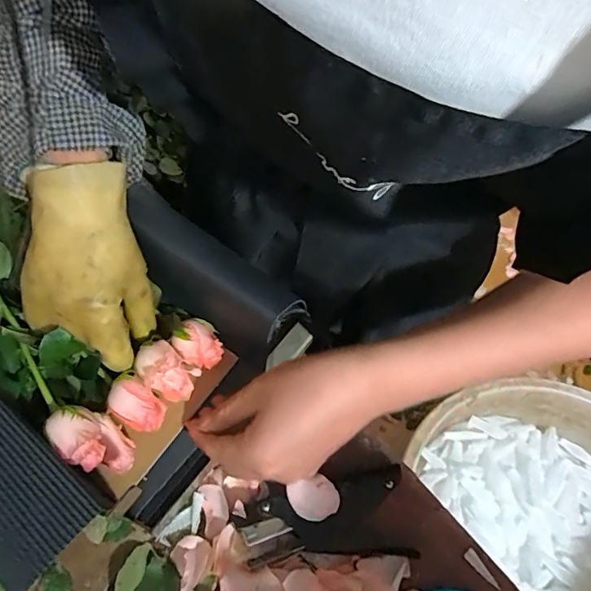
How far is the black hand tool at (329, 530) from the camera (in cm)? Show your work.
Edge pixels: (232, 518), (395, 488)
Real size parallel to the image plane ≈ 14.3 cm
Apparent size = √((395 - 232)² + (518 - 488)²) = 166 px
Focal length ≈ 470 px
Depth = focal length × real size / apparent size = 470 × 14.3 / 166 = 40.5 cm
